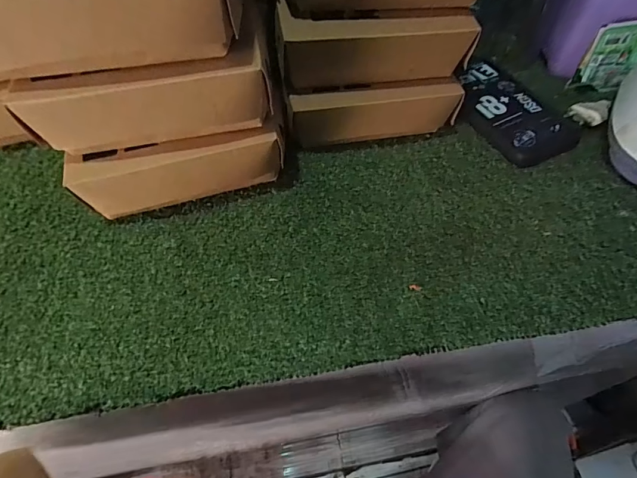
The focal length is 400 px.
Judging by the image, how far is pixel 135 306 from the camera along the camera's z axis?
272mm

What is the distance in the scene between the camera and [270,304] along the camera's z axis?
0.272 metres

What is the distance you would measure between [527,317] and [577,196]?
133 mm

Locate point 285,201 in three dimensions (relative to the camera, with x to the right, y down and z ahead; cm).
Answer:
(-2.6, -3.0, 32.6)

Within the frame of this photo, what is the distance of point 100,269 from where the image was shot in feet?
0.945

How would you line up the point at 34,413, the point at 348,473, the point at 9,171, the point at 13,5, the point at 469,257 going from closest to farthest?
the point at 13,5 < the point at 34,413 < the point at 469,257 < the point at 9,171 < the point at 348,473

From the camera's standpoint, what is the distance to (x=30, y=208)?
31.9 cm

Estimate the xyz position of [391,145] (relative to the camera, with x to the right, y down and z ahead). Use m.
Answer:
(0.067, -0.085, 0.370)

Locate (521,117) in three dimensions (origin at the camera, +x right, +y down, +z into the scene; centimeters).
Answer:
(19.0, -11.4, 37.6)

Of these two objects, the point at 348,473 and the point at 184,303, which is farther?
the point at 348,473

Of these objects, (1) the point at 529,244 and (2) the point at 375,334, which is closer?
(2) the point at 375,334

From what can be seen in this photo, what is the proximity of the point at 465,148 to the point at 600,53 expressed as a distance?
16.4cm

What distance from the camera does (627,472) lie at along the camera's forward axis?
1095 millimetres

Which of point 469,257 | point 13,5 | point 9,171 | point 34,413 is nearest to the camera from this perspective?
point 13,5

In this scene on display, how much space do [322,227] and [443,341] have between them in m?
0.120

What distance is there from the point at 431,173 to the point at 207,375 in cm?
24.0

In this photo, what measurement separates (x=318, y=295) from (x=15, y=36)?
213 mm

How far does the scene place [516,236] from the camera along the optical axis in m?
0.311

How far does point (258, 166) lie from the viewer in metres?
0.298

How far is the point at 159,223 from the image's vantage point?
31.1 cm

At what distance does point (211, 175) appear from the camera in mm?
297

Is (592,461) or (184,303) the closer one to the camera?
(184,303)

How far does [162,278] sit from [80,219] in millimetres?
88
